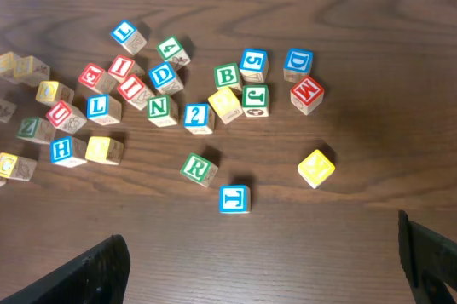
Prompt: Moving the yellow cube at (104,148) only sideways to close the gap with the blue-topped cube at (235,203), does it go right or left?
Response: right

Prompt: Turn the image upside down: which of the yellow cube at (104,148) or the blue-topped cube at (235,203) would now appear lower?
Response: the yellow cube

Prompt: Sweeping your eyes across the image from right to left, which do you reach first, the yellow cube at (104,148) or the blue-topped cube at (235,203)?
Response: the blue-topped cube

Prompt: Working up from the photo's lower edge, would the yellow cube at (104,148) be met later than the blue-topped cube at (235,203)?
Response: yes

